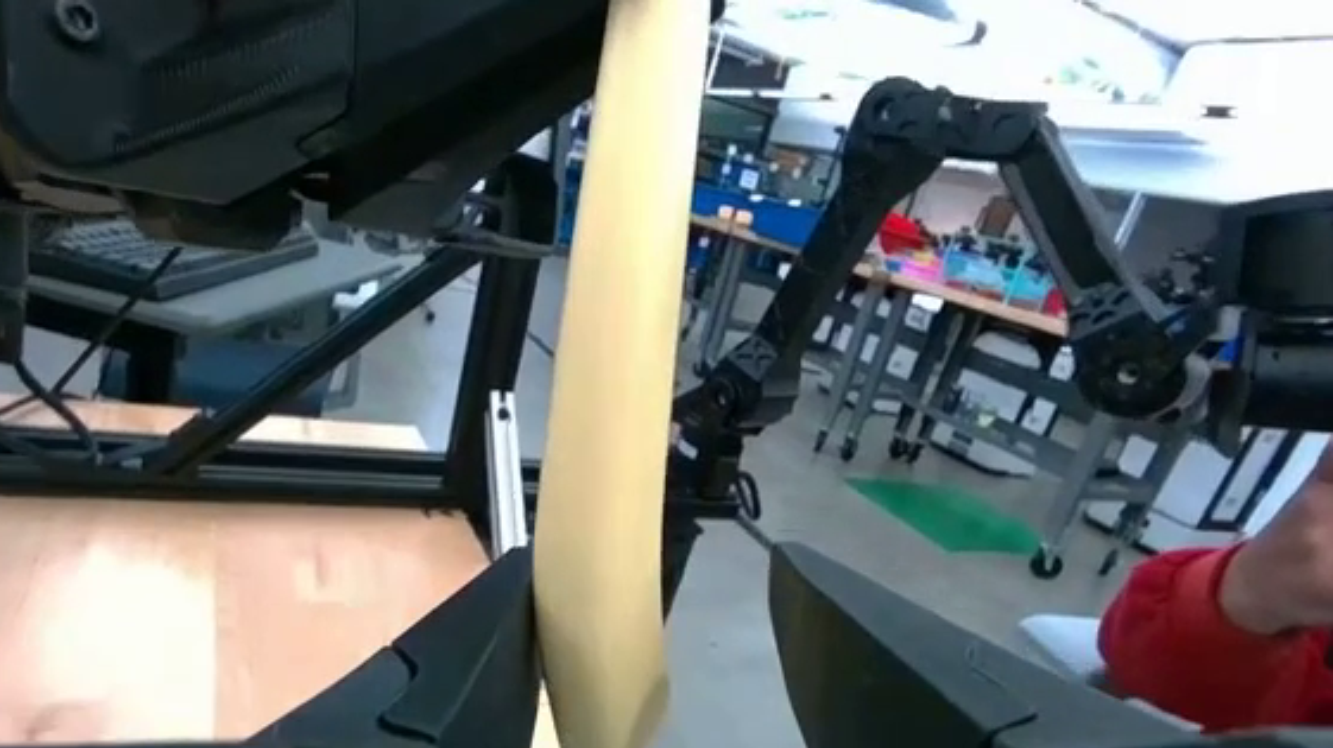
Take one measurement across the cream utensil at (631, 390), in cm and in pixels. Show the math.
Actual size: about 1.4 cm
Edge pixels: (555, 385), (674, 393)
Size in pixels = sqrt((674 - 555)^2 + (393 - 385)^2) = 119 px
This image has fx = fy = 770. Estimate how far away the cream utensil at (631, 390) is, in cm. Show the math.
Distance from the camera = focal length * actual size / size in pixels = 770 * 1.4 / 119 = 9.1 cm
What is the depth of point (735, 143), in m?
5.358
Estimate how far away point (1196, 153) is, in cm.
458.1
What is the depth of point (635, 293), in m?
0.087
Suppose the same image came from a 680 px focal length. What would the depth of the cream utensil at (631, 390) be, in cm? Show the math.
Distance from the camera = focal length * actual size / size in pixels = 680 * 1.4 / 119 = 8.0 cm
